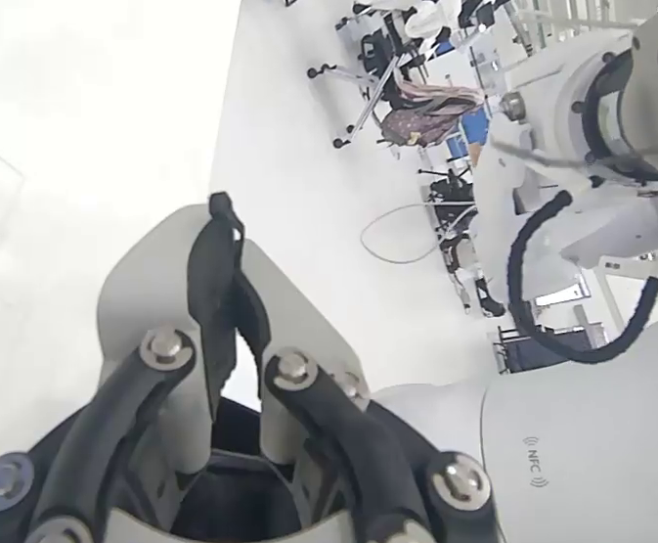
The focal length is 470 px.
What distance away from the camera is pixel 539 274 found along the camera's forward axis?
0.276 metres

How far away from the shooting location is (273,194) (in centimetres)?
209.1

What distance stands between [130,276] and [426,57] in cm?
380.8

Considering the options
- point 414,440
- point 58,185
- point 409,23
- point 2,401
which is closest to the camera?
point 414,440

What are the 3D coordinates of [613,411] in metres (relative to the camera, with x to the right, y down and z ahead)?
(0.212, 0.105, 0.397)

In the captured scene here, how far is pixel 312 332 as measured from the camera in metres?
0.102

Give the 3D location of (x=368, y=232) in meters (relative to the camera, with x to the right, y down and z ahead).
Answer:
(0.248, -0.254, 3.128)

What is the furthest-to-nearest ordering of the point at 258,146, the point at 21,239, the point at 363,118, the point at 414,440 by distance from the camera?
the point at 363,118, the point at 258,146, the point at 21,239, the point at 414,440

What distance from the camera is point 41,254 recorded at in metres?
0.228

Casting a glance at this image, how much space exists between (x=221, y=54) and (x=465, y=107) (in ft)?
9.564

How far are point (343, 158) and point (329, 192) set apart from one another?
45.7cm

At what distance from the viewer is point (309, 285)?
7.233 ft

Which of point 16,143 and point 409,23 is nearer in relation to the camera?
point 16,143

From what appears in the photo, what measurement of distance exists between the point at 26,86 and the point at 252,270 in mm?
228

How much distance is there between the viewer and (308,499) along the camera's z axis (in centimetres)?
9.1

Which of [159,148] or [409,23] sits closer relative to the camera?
[159,148]

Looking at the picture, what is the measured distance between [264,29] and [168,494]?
2.697 m

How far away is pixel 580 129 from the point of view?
0.811 feet

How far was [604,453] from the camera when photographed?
0.384 metres

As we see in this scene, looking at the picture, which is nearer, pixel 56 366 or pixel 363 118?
pixel 56 366

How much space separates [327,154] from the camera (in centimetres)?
282.5

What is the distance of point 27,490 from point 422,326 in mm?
3651

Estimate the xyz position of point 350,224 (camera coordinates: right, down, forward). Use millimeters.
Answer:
(128, -284, 2896)
